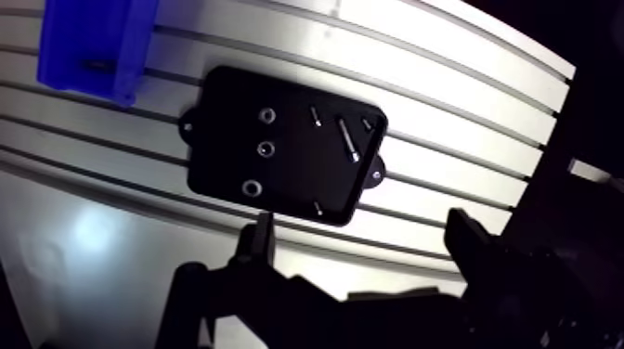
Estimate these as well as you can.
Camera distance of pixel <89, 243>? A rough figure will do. 45 cm
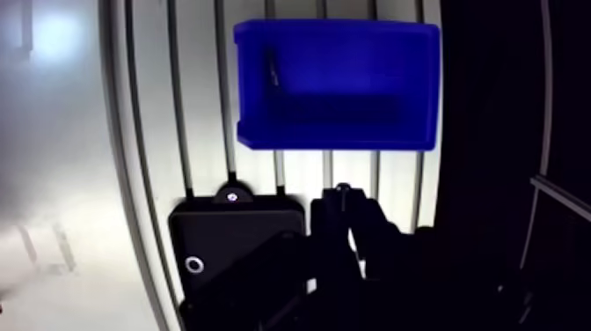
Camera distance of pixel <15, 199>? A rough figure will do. 36 cm
